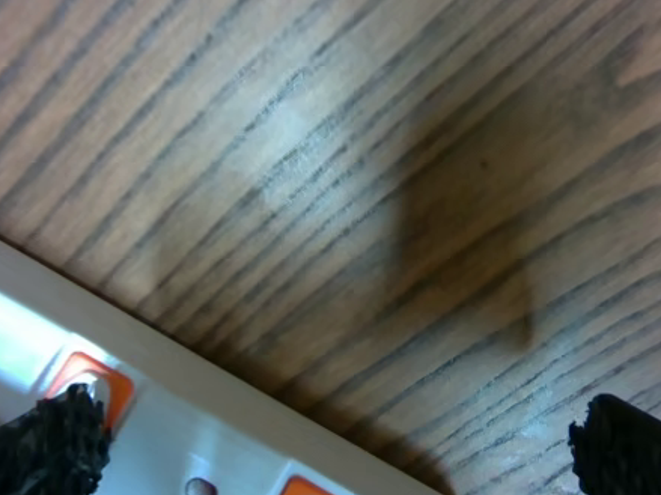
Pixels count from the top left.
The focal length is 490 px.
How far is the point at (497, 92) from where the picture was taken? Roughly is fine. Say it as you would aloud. One hundred one millimetres.
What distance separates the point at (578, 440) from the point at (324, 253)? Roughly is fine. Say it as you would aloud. Seventy-two millimetres.
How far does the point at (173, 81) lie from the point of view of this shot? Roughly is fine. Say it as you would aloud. One hundred eight millimetres.
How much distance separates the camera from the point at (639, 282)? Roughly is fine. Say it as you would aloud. One hundred seven millimetres.
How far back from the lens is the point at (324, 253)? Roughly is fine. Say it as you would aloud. One hundred thirteen millimetres.
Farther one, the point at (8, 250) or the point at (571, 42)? The point at (8, 250).
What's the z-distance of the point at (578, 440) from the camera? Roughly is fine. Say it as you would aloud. One hundred nine millimetres.
